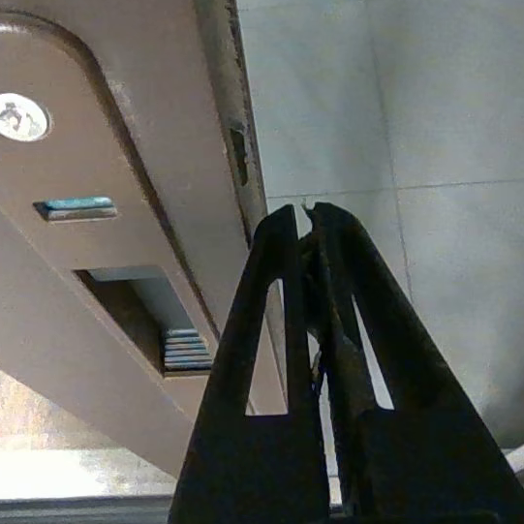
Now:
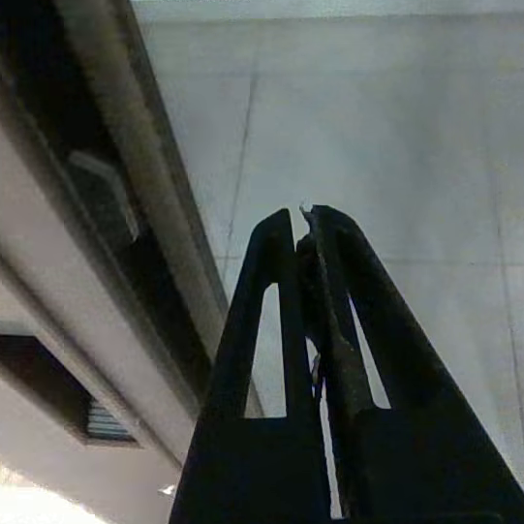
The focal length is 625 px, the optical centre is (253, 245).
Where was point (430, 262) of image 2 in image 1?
[327, 194]
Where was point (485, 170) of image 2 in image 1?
[375, 99]
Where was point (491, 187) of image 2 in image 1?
[381, 115]
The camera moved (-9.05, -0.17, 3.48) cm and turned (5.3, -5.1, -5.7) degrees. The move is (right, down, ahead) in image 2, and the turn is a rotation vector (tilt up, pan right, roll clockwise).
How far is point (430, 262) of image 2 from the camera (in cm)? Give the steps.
Match in image 1: (327, 194)
Lens distortion: small
Without the rotation = (327, 194) rotated by (-5.3, 5.1, 5.7) degrees = (386, 262)
Shift in x = 386 − 430 = -44 px
Pixels from centre = 386 − 253 = 133 px
Depth = (focal length × move right − pixels from centre × move ahead) ÷ shift = (625 × (-9.05) − 133 × 3.48) ÷ (-44) = (-5656.25 − 462.84) ÷ (-44) = -6119.09 ÷ (-44) = 139.1 cm
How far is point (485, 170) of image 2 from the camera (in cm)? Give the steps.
Match in image 1: (375, 99)
Lens distortion: small
Without the rotation = (375, 99) rotated by (-5.3, 5.1, 5.7) degrees = (443, 172)
Shift in x = 443 − 485 = -42 px
Pixels from centre = 443 − 253 = 190 px
Depth = (focal length × move right − pixels from centre × move ahead) ÷ shift = (625 × (-9.05) − 190 × 3.48) ÷ (-42) = (-5656.25 − 661.2) ÷ (-42) = -6317.45 ÷ (-42) = 150.4 cm
